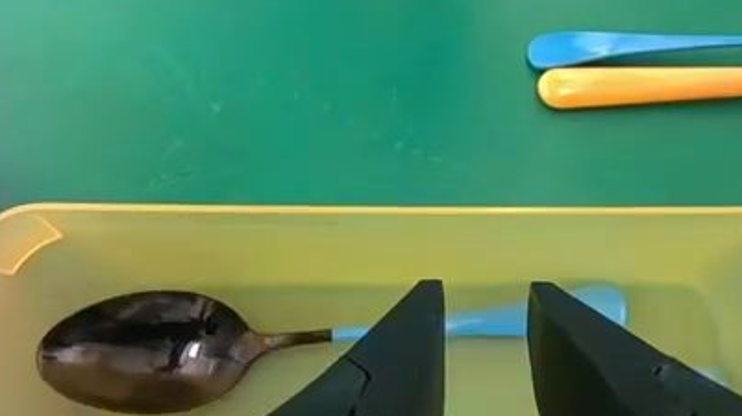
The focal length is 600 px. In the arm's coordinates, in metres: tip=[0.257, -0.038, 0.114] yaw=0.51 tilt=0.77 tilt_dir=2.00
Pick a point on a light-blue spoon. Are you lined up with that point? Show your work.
Light-blue spoon: at (178, 348)
Spot straight below the gripper: (438, 383)
Error right in the image: about -0.085 m
Error up in the image: about 0.006 m
Image right, in the arm's axes = (cos(yaw), sin(yaw)) = (cos(0.51), sin(0.51)) = (0.873, 0.488)
Image up, in the arm's axes = (-sin(yaw), cos(yaw)) = (-0.488, 0.873)
Move = error right * image right + error up * image up = -0.085 * (0.873, 0.488) + 0.006 * (-0.488, 0.873) = (-0.077, -0.036) m
Target = tip + move = (0.257, -0.038) + (-0.077, -0.036) = (0.180, -0.074) m
Length of the move = sqrt((-0.077)^2 + (-0.036)^2) = 0.085 m
Lined up (within 0.02 m)? 0.085 >= 0.02, so no
